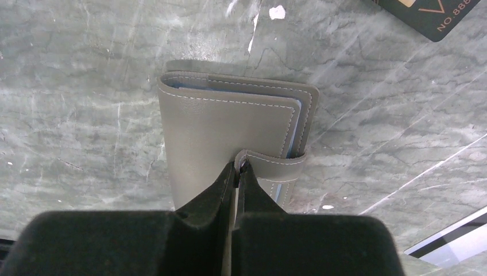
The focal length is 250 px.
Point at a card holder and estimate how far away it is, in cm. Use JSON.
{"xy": [230, 126], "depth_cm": 13.7}
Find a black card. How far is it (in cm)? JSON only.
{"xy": [439, 14], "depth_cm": 10.0}
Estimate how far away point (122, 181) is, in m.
0.179
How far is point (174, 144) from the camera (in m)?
0.149
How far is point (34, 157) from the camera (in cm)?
16.7
